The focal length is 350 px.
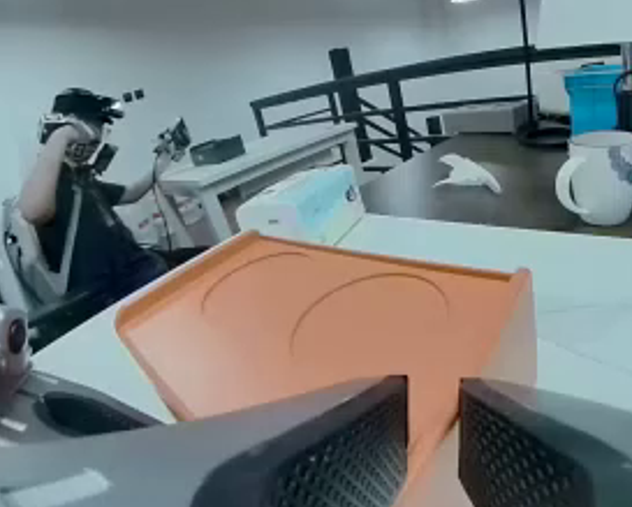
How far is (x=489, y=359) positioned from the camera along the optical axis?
12.8 centimetres

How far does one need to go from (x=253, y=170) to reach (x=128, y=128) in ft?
9.25

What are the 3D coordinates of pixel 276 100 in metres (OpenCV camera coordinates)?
(-0.375, -1.261, 2.854)

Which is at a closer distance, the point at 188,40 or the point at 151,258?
the point at 151,258

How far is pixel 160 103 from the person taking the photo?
353.7 cm

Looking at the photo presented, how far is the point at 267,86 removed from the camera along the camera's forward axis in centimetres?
404.7

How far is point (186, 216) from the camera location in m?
1.74

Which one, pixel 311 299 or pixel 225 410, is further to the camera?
pixel 311 299

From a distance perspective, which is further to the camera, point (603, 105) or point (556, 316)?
point (603, 105)

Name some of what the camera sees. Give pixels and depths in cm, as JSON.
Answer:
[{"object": "box", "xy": [346, 322], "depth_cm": 18.7}]

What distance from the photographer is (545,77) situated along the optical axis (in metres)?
0.72

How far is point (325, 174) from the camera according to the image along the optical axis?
44.0 cm

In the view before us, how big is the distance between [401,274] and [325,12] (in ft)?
16.86

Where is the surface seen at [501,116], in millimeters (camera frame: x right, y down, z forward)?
(463, -355, 767)

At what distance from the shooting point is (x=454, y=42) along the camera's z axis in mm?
4669

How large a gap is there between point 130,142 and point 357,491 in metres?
4.04

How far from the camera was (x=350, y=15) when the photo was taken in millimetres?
4382

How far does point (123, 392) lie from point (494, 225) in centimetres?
41.1
